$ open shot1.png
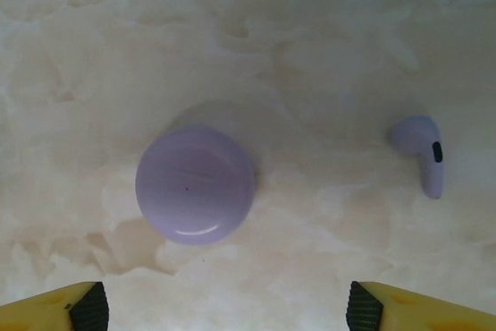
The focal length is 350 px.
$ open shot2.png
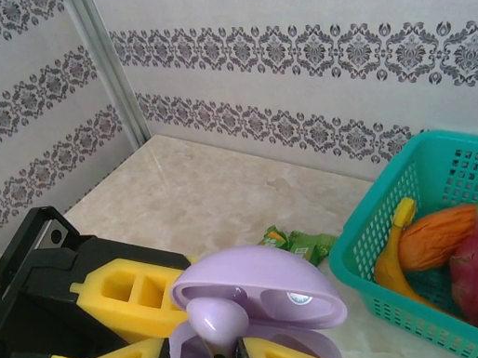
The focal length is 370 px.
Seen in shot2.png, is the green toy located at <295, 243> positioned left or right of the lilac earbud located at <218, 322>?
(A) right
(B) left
A
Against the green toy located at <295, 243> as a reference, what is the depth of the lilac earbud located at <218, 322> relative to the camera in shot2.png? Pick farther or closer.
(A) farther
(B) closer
B
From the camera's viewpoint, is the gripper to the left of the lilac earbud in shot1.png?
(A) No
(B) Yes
B
